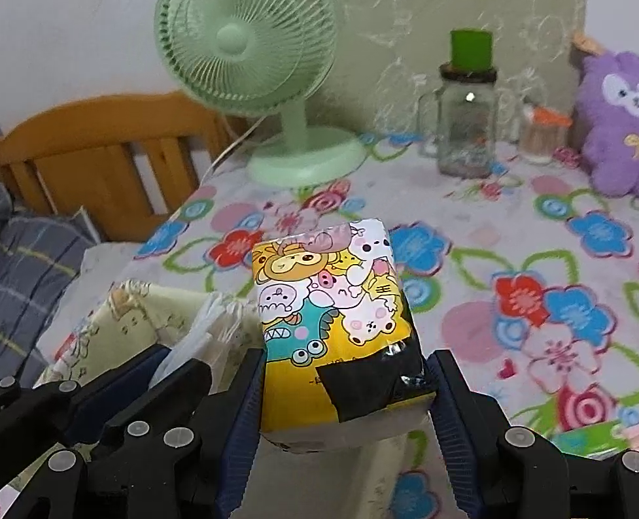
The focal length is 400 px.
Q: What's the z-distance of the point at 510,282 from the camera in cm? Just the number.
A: 33.9
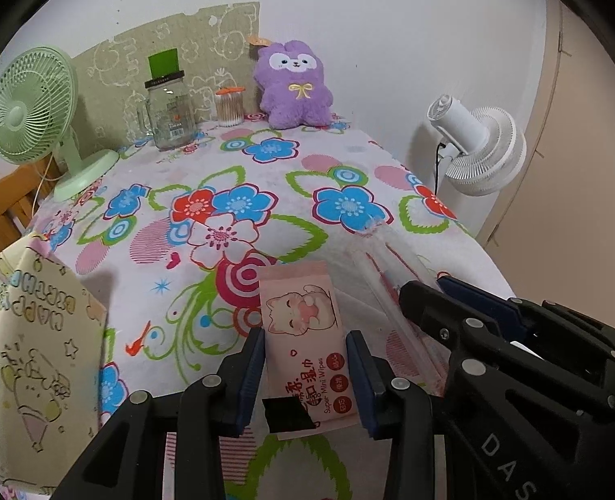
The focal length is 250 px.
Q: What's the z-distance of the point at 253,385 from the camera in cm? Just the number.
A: 8.3
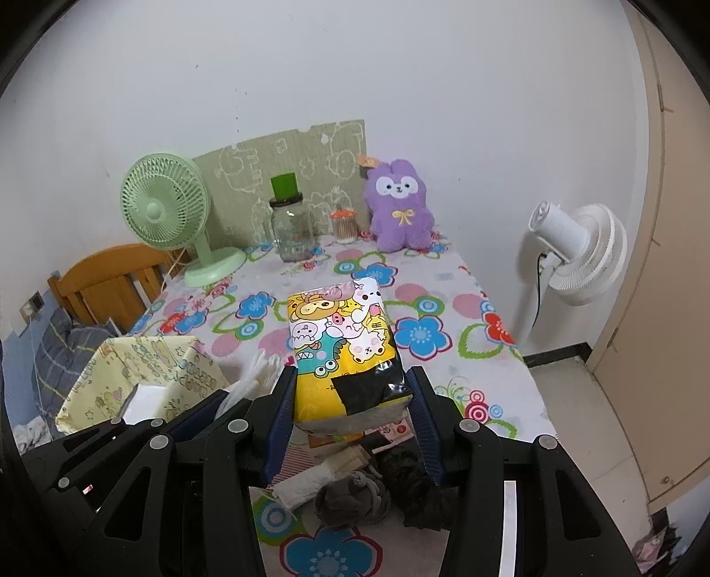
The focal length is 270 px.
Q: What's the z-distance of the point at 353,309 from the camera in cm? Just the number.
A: 13.6
